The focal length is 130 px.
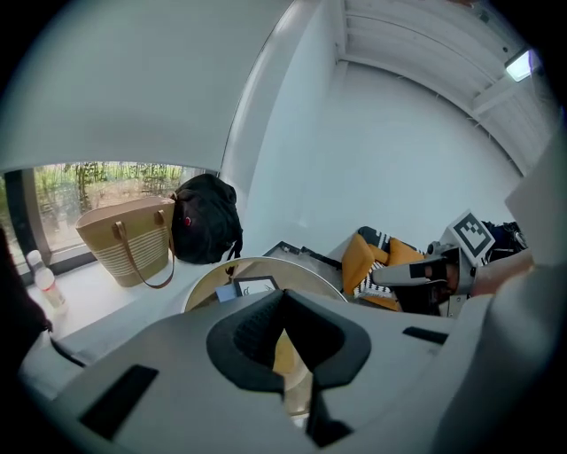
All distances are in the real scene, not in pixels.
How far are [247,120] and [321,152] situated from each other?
1.121m

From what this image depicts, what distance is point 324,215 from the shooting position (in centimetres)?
164.7

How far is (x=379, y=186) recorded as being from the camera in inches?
53.30

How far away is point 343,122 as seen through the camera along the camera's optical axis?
51.46 inches

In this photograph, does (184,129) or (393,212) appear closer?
(184,129)

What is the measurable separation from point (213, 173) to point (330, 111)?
1.602 metres

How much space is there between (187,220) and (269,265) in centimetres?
44.7

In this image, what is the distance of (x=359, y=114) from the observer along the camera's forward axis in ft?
4.009

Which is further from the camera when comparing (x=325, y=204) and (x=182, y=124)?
(x=325, y=204)

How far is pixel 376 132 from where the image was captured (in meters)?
1.212

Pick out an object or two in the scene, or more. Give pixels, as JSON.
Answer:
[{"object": "window", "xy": [89, 182]}]

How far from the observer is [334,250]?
67.46 inches

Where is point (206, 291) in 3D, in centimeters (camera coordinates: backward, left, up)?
(-41.4, 27.5, -23.5)

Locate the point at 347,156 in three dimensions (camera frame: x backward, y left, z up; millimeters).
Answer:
(-1396, -756, 821)

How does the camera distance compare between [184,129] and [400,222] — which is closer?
[184,129]

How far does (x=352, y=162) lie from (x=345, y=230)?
82.7 cm

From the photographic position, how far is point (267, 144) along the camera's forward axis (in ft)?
2.191

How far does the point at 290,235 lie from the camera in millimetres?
1847
